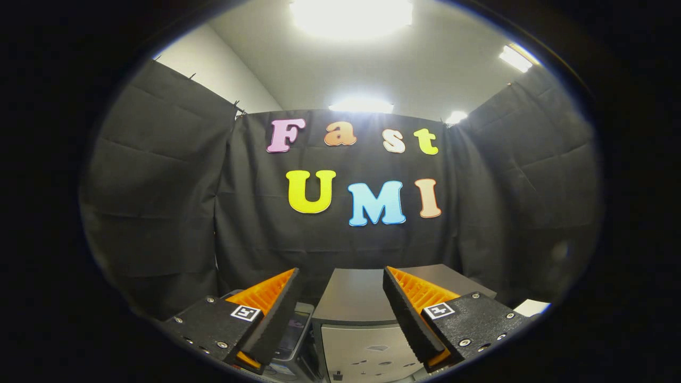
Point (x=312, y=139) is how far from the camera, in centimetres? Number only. 115.7
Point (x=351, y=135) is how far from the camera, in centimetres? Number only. 117.3
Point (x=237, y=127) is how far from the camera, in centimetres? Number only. 106.2
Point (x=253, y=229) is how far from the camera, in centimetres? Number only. 95.8
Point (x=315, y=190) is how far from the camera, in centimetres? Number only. 109.3
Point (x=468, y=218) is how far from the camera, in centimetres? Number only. 88.9
